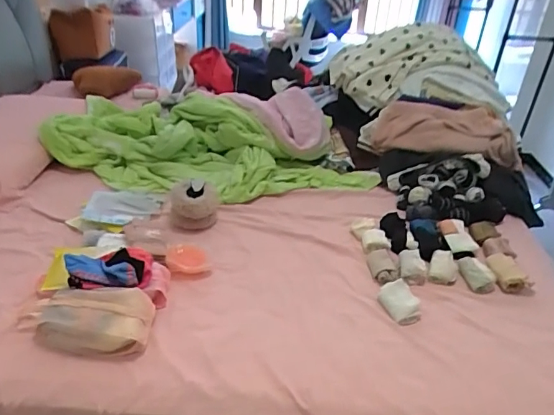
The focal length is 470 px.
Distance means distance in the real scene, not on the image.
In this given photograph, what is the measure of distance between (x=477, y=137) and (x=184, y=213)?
38.10 inches

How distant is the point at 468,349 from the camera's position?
1039 mm

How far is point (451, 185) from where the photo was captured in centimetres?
147.7

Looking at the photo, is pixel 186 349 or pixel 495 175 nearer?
pixel 186 349

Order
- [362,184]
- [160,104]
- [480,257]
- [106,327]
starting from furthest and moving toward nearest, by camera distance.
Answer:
1. [160,104]
2. [362,184]
3. [480,257]
4. [106,327]

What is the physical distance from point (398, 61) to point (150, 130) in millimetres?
947

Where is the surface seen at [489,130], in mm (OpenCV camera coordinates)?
(683, -248, 1503)

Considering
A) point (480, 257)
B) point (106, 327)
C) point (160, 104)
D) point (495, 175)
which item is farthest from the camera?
point (160, 104)

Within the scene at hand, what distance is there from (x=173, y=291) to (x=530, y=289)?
2.940 ft

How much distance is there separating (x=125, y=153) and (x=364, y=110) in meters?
0.891

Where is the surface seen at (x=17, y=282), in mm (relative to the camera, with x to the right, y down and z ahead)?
(-640, 184, 1147)

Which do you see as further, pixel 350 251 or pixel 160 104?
pixel 160 104

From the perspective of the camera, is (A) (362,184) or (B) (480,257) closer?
(B) (480,257)

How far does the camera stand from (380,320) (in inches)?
42.33

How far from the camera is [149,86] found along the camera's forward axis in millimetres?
2563

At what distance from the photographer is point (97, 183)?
159.0cm

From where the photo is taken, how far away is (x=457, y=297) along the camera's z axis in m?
1.165

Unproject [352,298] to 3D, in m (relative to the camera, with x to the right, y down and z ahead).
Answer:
(0.185, 0.224, 1.147)

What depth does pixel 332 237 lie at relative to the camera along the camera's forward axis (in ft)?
4.618

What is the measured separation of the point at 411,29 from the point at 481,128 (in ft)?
1.590

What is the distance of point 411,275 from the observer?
3.925ft

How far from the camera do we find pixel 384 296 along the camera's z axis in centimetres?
111.5

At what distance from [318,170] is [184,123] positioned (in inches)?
21.86
